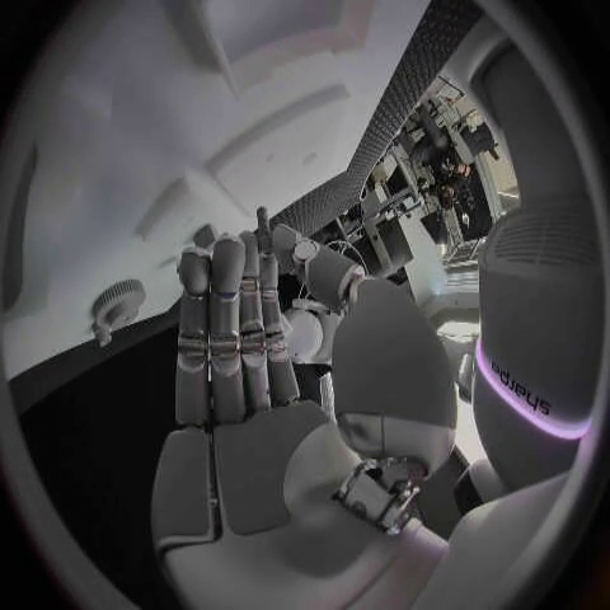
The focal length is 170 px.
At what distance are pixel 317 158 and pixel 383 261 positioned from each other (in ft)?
3.562

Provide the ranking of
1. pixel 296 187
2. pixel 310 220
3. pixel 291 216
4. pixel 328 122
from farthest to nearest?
1. pixel 310 220
2. pixel 291 216
3. pixel 296 187
4. pixel 328 122

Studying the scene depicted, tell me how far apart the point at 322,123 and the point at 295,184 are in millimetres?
88

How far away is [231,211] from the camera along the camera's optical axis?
0.160 metres

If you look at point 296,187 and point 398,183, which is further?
point 398,183

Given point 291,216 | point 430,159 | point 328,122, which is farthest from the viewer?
point 430,159

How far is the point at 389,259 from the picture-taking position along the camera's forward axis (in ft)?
3.560

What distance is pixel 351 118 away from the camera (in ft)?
0.406

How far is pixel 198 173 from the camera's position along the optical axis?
3.57 inches

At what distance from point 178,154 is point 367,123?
18.9cm

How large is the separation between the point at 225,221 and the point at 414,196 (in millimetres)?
1329

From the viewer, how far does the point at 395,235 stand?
1.161 meters

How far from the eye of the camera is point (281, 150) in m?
0.120

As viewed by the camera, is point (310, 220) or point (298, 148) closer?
point (298, 148)

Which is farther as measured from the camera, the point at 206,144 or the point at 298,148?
the point at 298,148

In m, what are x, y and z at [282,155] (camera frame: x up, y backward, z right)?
(0.102, -0.127, -0.017)

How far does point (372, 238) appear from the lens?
1.104 metres

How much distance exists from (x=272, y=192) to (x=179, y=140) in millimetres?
125

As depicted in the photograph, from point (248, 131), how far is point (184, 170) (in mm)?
46

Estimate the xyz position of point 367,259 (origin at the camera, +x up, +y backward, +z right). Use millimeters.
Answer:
(244, -1143, 466)

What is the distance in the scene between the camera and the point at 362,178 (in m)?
0.347

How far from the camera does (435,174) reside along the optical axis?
1695 mm

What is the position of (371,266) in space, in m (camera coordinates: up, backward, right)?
(0.208, -1.138, 0.492)
